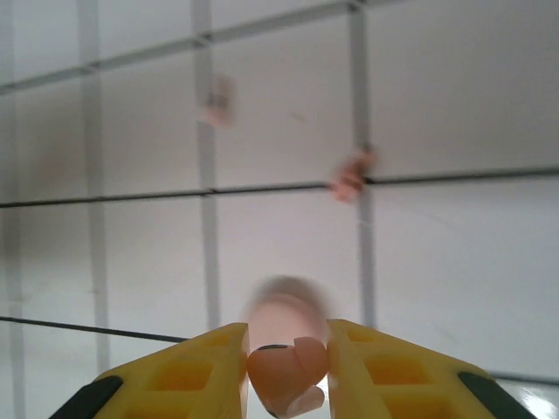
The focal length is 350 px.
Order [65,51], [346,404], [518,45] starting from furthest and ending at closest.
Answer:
1. [65,51]
2. [518,45]
3. [346,404]

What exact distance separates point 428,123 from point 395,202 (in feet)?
0.145

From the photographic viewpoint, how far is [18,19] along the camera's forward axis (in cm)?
28.5

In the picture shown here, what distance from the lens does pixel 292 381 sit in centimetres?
9.1

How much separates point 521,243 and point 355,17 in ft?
0.477

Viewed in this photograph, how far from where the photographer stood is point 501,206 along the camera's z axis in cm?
16.7

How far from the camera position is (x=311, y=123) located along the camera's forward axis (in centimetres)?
19.9

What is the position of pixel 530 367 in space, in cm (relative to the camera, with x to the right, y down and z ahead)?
(12.1, 7.4, 16.4)

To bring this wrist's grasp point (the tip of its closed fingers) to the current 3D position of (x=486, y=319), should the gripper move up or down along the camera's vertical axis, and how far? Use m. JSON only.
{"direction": "down", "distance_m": 0.019}

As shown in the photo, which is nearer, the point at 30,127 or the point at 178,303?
the point at 178,303

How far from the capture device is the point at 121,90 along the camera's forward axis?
24.9 cm

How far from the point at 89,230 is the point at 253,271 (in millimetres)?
141

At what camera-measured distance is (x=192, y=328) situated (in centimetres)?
23.2

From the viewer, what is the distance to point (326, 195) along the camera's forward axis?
0.197 meters

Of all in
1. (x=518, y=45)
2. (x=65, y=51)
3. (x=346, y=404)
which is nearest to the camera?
(x=346, y=404)

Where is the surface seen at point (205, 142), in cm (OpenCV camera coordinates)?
(-4.8, -4.6, 22.4)

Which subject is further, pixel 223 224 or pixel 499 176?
pixel 223 224

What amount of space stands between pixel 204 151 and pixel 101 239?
110 mm

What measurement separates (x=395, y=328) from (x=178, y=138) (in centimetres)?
17.9

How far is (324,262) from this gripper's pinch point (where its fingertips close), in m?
0.109

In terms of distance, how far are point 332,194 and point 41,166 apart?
24.2 cm

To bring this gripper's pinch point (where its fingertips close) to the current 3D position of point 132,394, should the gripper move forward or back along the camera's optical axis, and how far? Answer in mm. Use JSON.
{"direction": "back", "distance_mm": 34}

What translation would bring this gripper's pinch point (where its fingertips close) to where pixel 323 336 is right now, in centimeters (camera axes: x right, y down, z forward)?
(2.3, 3.4, 9.8)

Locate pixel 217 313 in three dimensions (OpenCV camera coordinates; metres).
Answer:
(-0.041, 0.066, 0.225)

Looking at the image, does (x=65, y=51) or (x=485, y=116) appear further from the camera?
(x=65, y=51)

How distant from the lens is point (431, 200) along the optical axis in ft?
0.584

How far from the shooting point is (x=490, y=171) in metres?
0.168
